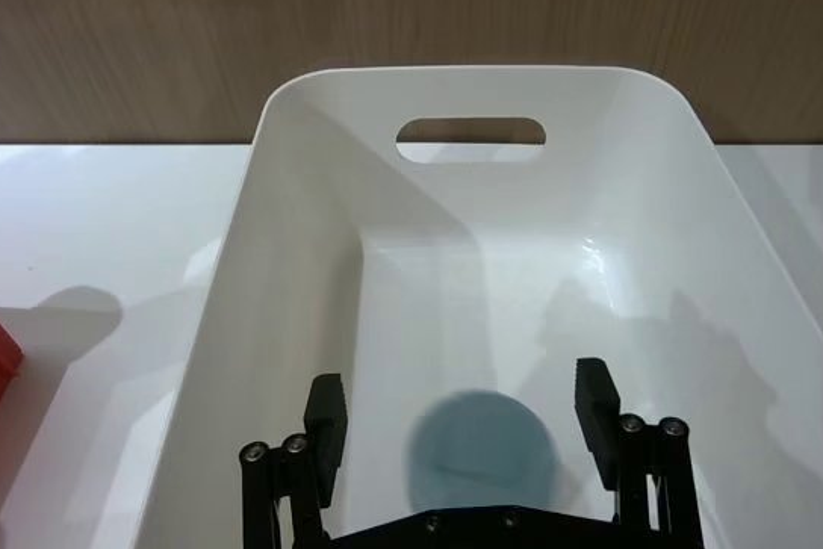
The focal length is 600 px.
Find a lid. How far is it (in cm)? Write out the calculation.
Pixel: (478, 454)
Edge pixels: (409, 452), (554, 447)
Size in pixels = √((554 − 409)² + (452 − 447)²) = 145 px
Actual size ≈ 6.9 cm
Distance from the camera = focal length × actual size ÷ size in pixels = 600 × 6.9 ÷ 145 = 28.6 cm
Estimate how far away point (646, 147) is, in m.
0.304
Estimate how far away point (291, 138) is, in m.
0.287
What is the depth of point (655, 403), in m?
0.293
